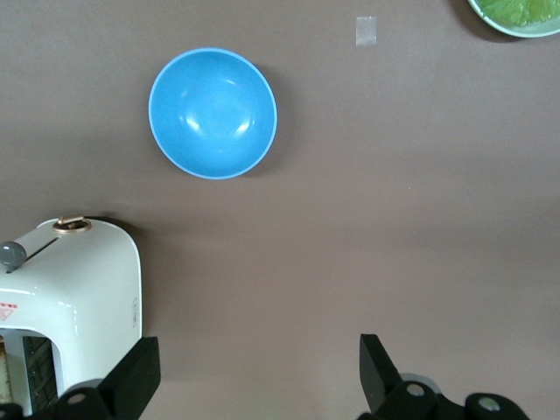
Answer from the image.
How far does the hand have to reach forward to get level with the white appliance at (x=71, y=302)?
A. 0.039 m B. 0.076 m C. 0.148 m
C
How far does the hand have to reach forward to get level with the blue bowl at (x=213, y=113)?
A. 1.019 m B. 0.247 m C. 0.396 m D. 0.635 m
B
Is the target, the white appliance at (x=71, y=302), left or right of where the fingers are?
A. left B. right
A
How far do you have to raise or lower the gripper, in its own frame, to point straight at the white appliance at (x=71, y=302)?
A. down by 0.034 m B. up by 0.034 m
A
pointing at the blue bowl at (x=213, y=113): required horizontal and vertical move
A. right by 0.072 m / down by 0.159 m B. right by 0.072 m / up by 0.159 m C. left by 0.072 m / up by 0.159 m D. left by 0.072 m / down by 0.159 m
C
